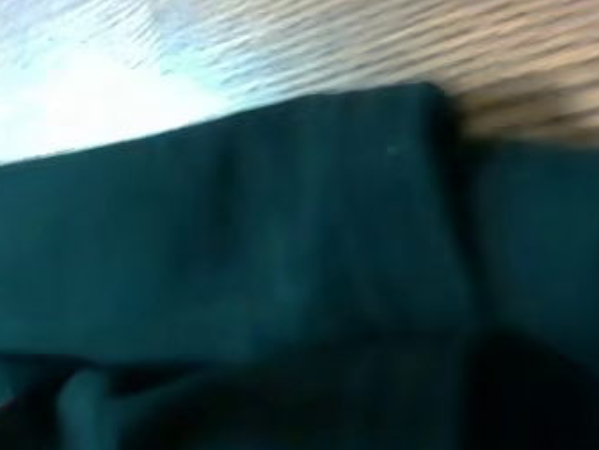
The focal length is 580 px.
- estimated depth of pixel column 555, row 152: 9.1 cm
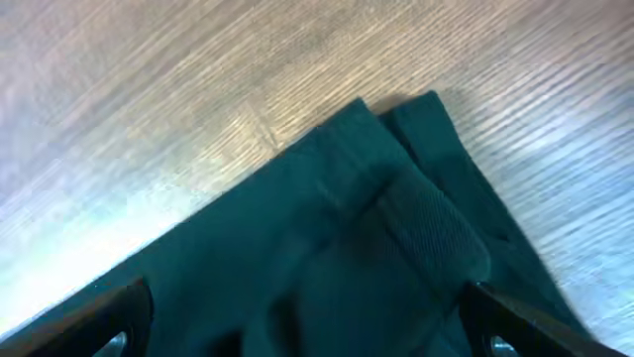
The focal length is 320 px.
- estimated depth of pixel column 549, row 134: 13.5 cm
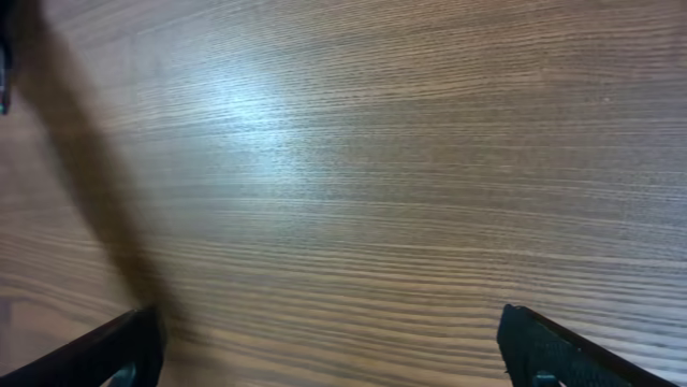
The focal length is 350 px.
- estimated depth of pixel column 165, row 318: 39.7 cm
